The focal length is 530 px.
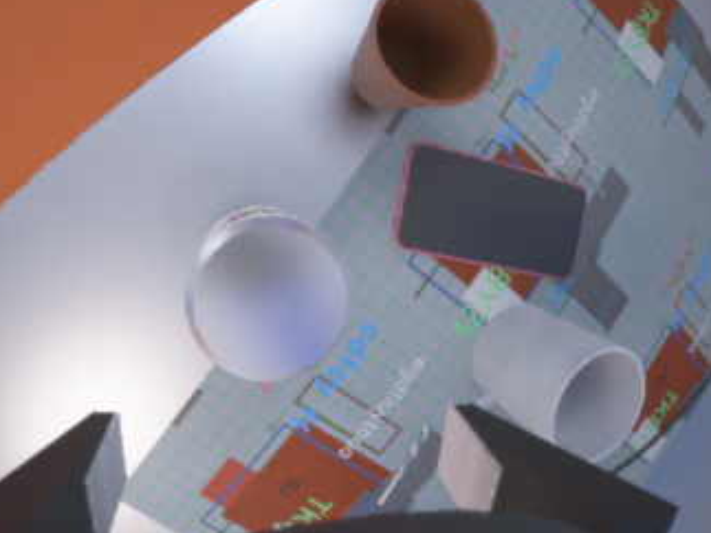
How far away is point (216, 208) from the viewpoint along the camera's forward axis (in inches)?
12.36

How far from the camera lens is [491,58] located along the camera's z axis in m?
0.247

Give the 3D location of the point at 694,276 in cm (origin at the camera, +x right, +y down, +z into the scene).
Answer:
(31.2, 1.0, 41.5)

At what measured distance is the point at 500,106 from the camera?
0.346 metres

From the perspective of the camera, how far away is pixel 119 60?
1070 millimetres

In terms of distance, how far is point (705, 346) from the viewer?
0.434m

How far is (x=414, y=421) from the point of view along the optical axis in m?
0.370

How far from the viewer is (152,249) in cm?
30.9

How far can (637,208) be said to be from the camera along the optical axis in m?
0.387

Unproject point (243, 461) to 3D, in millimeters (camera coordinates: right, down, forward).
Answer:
(-75, 137, 346)
